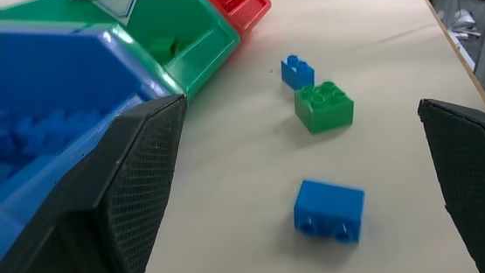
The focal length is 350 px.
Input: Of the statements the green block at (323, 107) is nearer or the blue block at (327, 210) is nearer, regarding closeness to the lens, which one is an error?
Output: the green block is nearer
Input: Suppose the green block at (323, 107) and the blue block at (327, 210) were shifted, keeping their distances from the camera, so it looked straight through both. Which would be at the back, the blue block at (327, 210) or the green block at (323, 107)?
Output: the green block
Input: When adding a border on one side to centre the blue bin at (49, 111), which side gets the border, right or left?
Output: left
